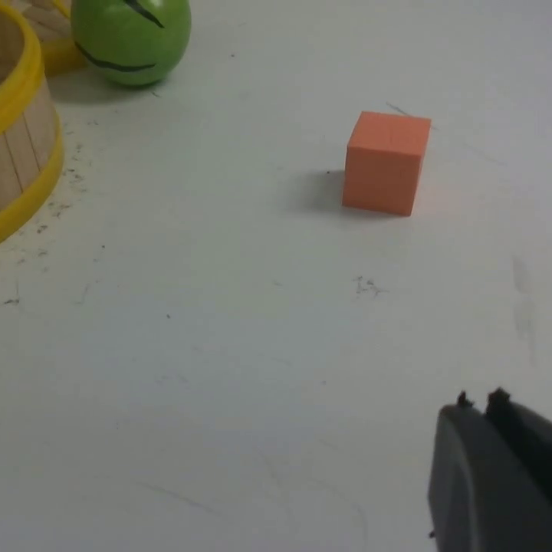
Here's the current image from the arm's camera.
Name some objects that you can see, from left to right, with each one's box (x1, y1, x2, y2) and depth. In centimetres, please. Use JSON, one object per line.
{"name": "green round object", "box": [71, 0, 191, 86], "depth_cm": 42.1}
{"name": "orange cube", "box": [342, 112, 431, 216], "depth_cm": 32.2}

